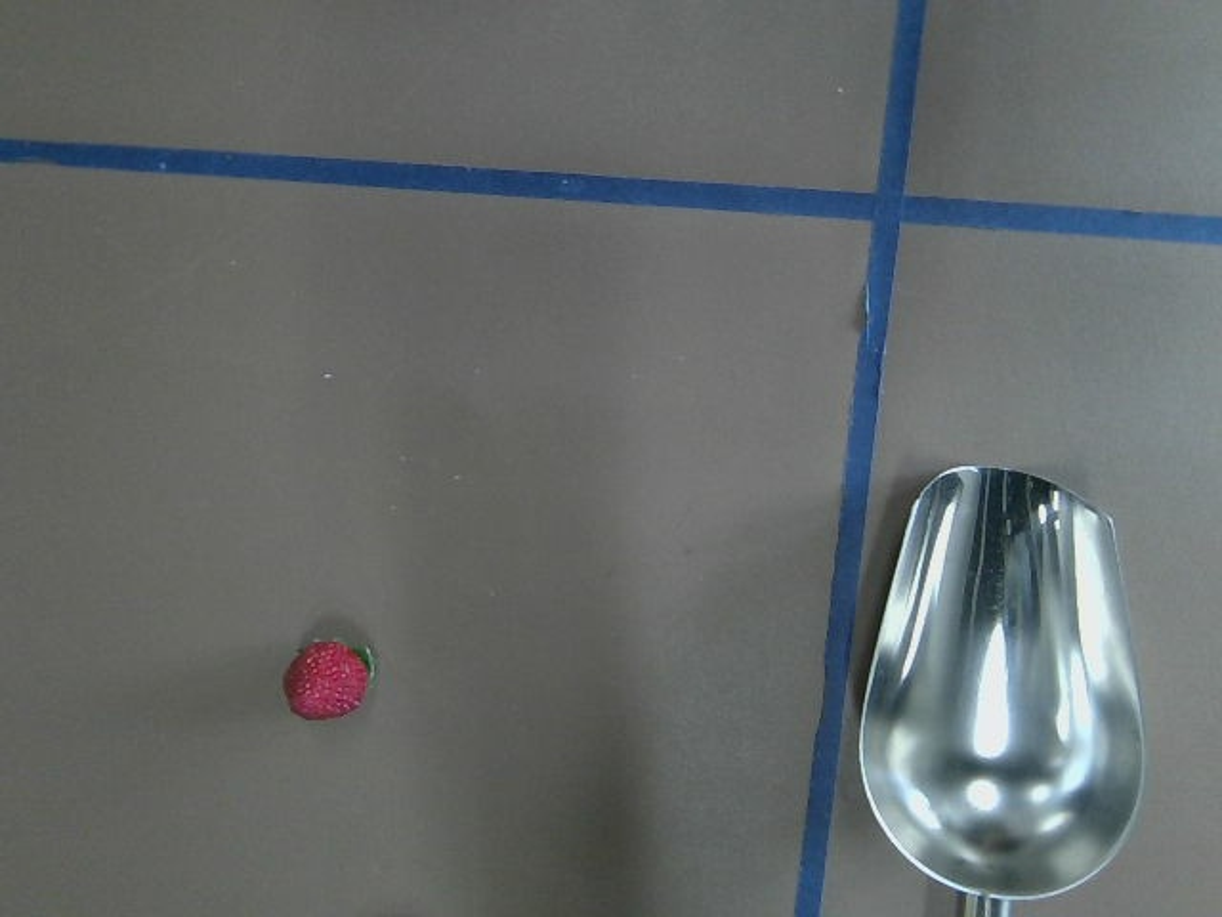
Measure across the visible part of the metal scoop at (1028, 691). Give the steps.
True span ≈ 9.5 cm
Edges: (867, 691), (1137, 691)
Apparent span = 1137 − 867 = 270 px
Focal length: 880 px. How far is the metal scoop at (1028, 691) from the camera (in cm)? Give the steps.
Depth = focal length × true span / apparent span = 880 × 9.5 / 270 = 31.0 cm
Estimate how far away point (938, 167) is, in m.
0.329
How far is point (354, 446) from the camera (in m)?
0.359
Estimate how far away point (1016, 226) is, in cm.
32.9
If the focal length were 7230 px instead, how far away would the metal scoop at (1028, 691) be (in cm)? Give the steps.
Depth = focal length × true span / apparent span = 7230 × 9.5 / 270 = 254.4 cm
